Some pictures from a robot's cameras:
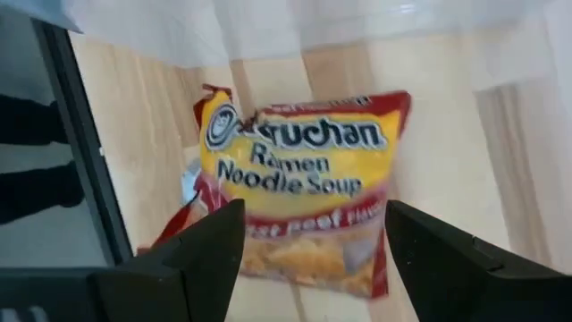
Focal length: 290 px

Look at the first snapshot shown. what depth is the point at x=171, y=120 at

185 mm

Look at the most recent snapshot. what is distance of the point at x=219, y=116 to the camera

172 mm

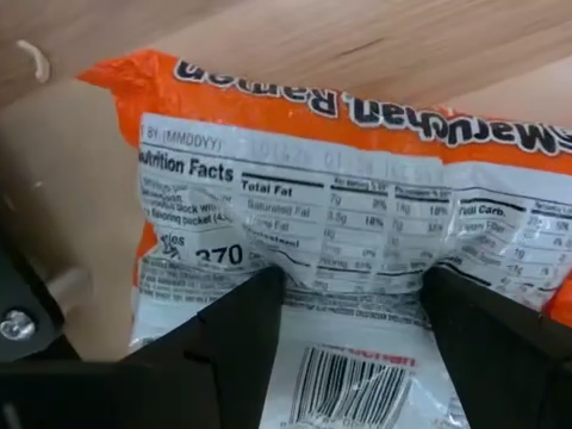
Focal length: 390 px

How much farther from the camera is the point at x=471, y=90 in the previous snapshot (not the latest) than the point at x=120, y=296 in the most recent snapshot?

33 mm

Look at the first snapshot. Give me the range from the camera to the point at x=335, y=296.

185 mm

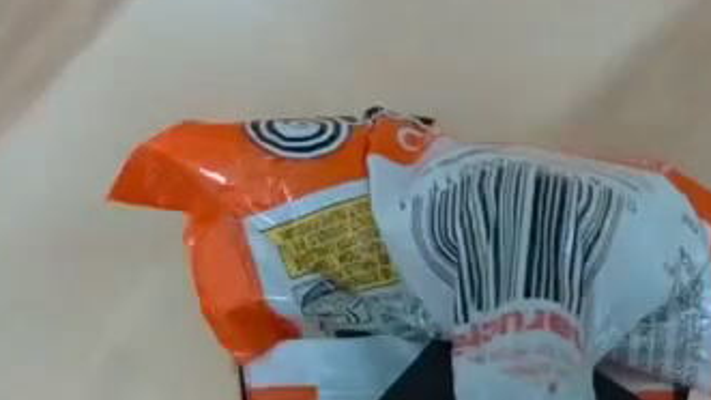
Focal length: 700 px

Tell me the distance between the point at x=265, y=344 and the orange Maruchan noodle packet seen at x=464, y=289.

32 mm

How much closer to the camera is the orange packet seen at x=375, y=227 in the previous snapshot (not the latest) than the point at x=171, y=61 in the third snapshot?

73 mm

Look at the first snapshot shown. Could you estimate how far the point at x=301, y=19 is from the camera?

161 mm

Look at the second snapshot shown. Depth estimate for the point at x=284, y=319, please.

103 mm

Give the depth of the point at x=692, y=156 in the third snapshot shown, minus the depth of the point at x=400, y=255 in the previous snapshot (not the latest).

76 mm

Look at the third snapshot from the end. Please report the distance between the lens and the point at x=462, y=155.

169 mm

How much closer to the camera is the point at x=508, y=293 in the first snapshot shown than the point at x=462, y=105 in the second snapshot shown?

45 mm

